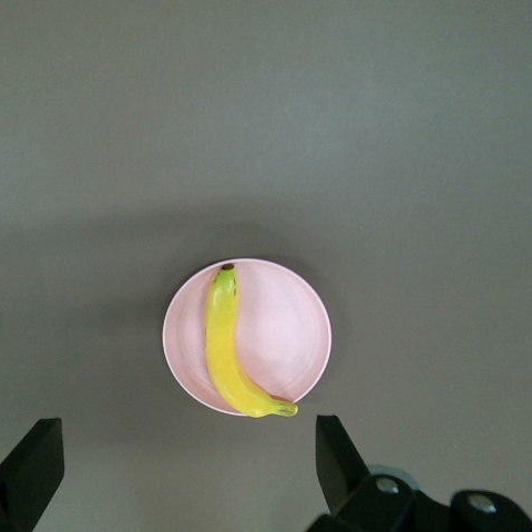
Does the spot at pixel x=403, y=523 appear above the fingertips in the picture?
no
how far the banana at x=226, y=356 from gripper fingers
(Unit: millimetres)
340
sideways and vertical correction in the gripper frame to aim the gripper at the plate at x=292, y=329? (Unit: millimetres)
103 right and 54 down
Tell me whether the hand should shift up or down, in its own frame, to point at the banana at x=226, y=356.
down
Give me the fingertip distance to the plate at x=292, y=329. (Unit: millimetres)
363
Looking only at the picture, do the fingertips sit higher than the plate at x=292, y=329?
no
